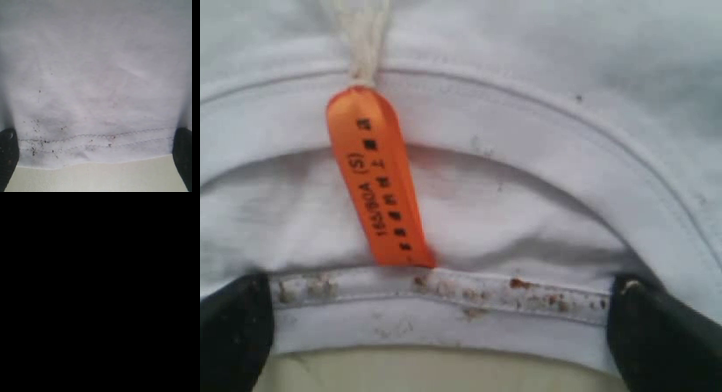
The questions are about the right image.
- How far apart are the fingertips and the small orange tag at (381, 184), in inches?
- roughly 1.8in
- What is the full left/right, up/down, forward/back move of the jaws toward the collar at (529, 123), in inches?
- right 0.8in; up 2.0in; forward 0.1in
